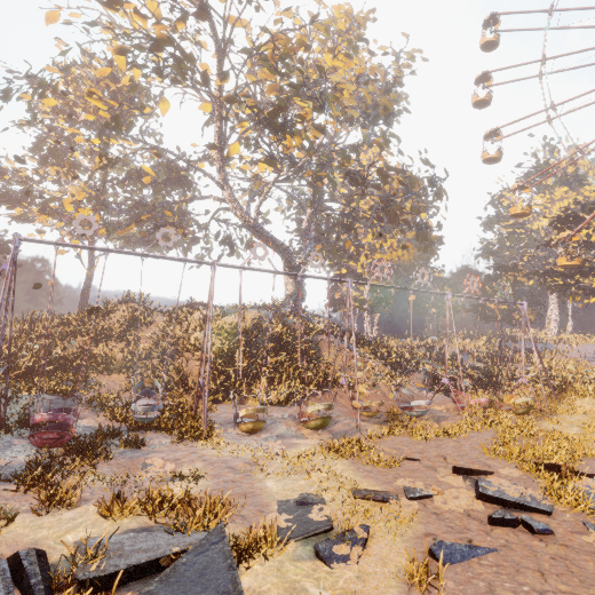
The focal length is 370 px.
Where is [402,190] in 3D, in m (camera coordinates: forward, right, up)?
(56.17, 16.58, 16.82)

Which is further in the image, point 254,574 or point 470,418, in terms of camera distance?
point 470,418

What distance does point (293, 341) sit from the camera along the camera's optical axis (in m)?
22.8

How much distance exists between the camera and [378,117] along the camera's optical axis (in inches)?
1475

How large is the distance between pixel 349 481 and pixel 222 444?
15.4ft

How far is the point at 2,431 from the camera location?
40.7 ft

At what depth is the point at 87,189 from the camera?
37109mm

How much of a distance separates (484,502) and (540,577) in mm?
2654

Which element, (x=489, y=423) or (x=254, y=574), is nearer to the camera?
(x=254, y=574)

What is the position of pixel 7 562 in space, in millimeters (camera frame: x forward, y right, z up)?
(6054, -4436, -4074)

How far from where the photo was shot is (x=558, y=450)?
42.6 ft

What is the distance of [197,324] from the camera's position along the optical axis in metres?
25.1

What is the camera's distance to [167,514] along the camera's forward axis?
25.3 feet

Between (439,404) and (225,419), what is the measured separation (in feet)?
46.2

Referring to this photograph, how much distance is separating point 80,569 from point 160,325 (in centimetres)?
2187

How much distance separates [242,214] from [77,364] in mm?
13943

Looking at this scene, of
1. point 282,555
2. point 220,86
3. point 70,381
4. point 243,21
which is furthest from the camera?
point 220,86

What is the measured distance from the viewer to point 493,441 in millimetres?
13155

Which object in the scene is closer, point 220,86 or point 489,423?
point 489,423

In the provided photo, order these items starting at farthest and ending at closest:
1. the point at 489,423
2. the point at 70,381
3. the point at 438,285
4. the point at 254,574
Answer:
the point at 438,285 > the point at 70,381 > the point at 489,423 > the point at 254,574

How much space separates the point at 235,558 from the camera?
6.15 meters

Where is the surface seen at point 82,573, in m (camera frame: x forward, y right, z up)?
(5.37, -2.95, -3.82)

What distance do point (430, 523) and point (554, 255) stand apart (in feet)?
247
